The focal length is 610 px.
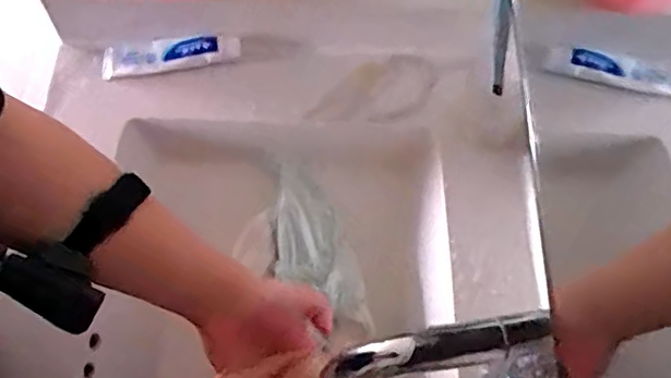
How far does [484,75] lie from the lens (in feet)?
2.176

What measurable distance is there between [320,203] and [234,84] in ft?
0.550

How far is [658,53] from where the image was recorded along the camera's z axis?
29.19 inches

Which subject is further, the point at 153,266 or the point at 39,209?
the point at 153,266

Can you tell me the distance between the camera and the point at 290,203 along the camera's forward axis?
665 mm

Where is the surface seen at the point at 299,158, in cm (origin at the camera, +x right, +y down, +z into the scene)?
(-4.1, -3.5, 70.1)

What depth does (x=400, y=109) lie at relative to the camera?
2.247 ft

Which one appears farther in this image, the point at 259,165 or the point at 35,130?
the point at 259,165

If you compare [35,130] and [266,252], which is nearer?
[35,130]

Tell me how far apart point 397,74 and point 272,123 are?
0.152 meters

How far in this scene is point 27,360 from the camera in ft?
1.901

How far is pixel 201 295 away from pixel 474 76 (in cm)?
37.7

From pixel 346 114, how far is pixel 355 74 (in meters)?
0.047

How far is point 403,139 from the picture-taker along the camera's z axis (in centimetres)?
67.6

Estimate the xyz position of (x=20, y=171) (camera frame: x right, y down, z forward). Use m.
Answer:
(-0.219, -0.012, 0.415)

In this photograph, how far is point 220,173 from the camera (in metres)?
0.699

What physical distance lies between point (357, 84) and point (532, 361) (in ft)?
1.184

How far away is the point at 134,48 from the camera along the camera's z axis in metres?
0.696

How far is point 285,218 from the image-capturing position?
66.5 centimetres

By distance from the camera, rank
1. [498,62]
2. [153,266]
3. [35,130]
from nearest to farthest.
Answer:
[35,130]
[153,266]
[498,62]

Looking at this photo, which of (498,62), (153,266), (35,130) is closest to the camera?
(35,130)

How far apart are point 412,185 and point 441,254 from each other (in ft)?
0.274

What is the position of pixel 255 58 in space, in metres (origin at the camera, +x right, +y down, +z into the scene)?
(-0.091, -0.150, 0.698)
